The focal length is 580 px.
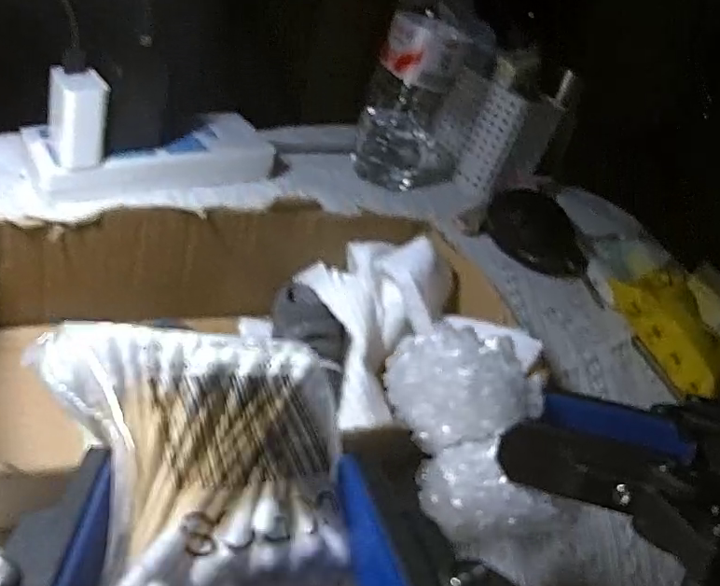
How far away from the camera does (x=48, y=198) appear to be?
0.33m

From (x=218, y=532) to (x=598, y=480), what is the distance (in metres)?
0.10

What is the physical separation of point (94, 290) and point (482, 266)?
32.0 cm

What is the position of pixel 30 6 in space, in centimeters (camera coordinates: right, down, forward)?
(-29.4, -28.2, 42.7)

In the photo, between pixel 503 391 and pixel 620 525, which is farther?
pixel 620 525

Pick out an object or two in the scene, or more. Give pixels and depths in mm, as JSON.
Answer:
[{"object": "cardboard box", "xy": [6, 299], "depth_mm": 236}]

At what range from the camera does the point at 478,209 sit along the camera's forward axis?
0.53 m

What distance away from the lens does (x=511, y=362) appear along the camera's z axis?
0.18m

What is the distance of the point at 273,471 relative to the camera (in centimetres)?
10.8

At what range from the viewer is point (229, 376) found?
117mm

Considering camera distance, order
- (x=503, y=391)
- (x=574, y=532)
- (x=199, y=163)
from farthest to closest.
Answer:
(x=199, y=163) > (x=574, y=532) > (x=503, y=391)

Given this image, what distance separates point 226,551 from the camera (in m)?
0.09

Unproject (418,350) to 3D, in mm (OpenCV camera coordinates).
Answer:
(19, 18, 179)

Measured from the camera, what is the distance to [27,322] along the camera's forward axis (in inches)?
9.82

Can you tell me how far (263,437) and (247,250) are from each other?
195 millimetres

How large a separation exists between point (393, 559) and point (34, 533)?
0.193 feet

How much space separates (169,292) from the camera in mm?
285

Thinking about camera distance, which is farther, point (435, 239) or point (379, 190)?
point (379, 190)
